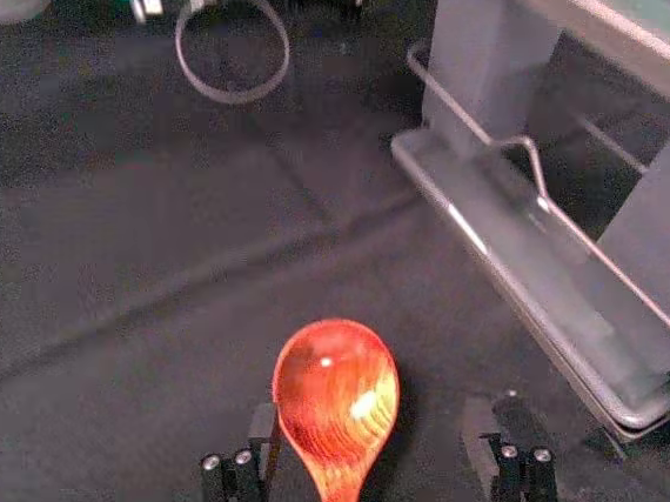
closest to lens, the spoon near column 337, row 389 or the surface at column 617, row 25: surface at column 617, row 25
